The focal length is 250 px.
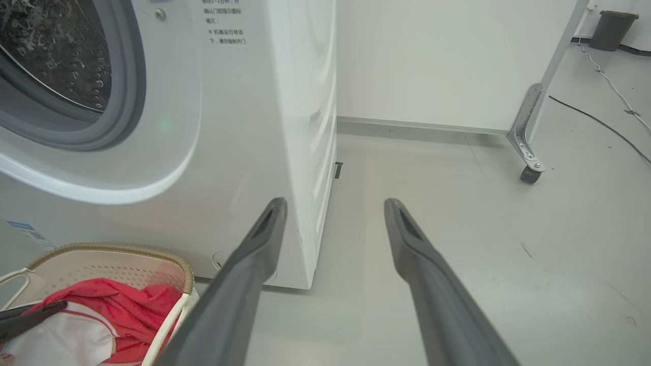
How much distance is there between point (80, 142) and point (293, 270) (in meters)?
0.327

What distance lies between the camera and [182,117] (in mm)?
257

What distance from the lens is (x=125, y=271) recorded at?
1.329 ft

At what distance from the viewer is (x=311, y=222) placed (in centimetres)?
40.8

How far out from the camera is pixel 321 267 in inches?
20.12

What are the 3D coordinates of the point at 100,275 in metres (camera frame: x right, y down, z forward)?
(-0.390, 0.125, 0.418)

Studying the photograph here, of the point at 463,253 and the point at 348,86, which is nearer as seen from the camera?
the point at 463,253

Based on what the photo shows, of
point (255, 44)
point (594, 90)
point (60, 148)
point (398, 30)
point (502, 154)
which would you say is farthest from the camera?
point (594, 90)

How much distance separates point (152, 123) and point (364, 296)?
16.38 inches

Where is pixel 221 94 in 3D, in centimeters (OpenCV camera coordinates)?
(-9.3, -9.7, 22.0)

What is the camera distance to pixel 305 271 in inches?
15.97

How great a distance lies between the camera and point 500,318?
1.375 feet

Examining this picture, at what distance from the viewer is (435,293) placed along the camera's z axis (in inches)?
2.73

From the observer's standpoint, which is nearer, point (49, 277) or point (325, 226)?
point (49, 277)

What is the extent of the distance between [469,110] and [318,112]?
1.857 feet

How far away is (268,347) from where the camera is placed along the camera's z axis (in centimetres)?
39.9

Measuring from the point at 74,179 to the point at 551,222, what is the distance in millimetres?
930

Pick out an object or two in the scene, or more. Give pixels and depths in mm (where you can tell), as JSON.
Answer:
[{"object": "dark bin", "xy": [612, 28]}, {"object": "caster", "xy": [529, 175], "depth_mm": 676}]
